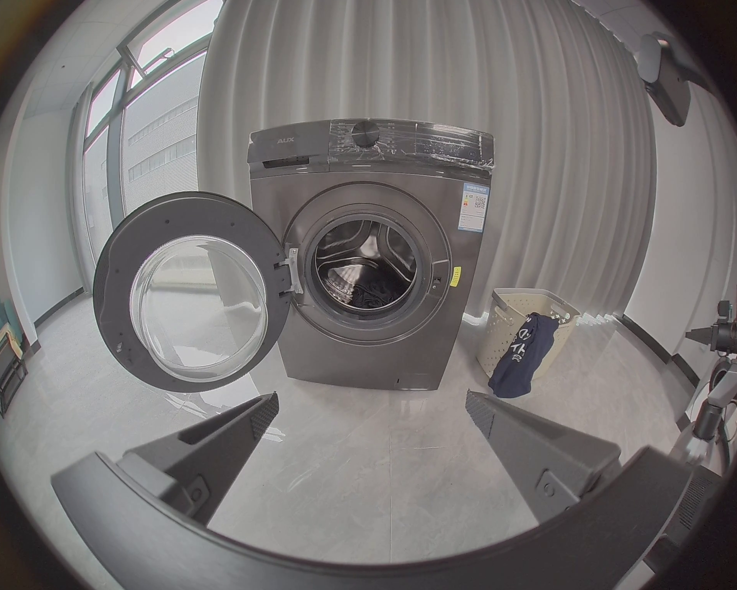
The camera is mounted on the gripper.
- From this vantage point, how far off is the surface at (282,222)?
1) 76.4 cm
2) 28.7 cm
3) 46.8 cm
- 3) 46.8 cm
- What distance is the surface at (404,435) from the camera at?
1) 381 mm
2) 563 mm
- 2) 563 mm
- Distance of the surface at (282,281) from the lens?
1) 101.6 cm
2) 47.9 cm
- 2) 47.9 cm
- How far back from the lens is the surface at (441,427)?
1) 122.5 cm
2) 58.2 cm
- 2) 58.2 cm
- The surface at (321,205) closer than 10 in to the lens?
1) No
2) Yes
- 1) No
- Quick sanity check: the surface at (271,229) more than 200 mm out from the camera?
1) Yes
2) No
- 1) Yes
